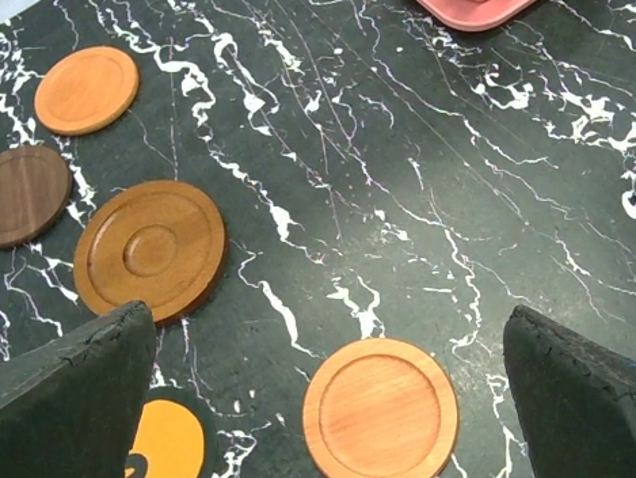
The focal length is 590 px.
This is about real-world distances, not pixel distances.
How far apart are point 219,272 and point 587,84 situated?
291 millimetres

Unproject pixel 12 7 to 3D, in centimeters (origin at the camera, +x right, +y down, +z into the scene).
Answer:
(-29.1, -22.1, 56.7)

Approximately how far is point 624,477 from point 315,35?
1.465ft

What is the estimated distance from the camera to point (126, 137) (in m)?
0.469

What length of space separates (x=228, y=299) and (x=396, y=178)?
141 millimetres

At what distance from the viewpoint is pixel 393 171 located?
41.0 cm

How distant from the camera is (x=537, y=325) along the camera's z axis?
12.4 centimetres

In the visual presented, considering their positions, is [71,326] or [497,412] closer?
[497,412]

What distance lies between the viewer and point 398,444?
1.066 feet

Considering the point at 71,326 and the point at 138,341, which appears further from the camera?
the point at 71,326

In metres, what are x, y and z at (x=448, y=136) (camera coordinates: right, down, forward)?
(0.093, -0.073, 0.415)

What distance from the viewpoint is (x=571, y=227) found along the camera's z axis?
368mm

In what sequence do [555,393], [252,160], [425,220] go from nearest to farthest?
[555,393], [425,220], [252,160]

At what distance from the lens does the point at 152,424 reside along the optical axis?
35.9 cm

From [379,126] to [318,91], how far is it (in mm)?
60

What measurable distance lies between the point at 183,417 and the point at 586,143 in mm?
318

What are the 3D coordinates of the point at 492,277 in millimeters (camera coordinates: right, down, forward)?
(110, 24, 363)

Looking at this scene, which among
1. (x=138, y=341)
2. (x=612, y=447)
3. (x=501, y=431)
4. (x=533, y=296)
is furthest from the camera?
(x=533, y=296)

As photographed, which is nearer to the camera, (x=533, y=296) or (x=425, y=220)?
(x=533, y=296)

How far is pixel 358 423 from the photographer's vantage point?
33.4 cm

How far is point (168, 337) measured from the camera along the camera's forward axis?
386 mm

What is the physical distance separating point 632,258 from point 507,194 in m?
0.086

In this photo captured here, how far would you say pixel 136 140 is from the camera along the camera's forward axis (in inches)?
18.36
